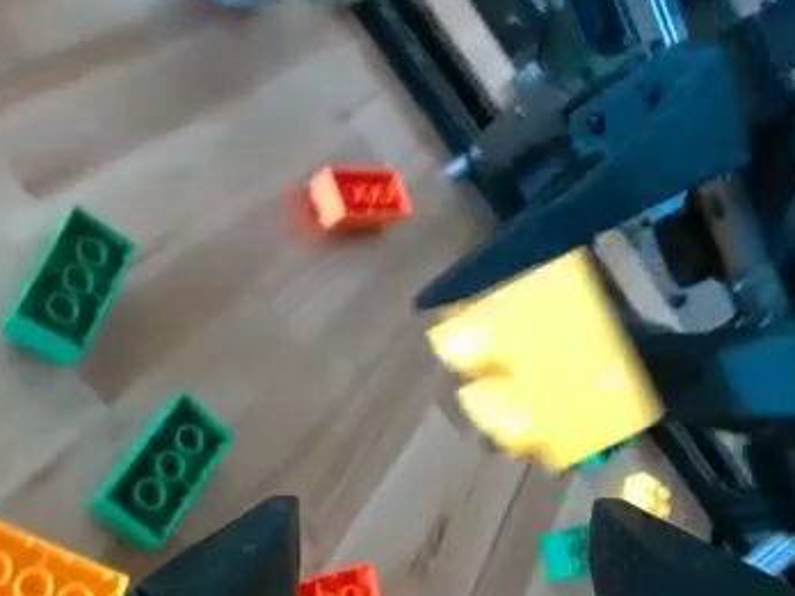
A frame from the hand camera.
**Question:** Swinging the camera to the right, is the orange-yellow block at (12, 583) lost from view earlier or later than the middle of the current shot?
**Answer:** earlier

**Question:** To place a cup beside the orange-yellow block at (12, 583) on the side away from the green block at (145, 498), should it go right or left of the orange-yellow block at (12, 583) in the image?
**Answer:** left

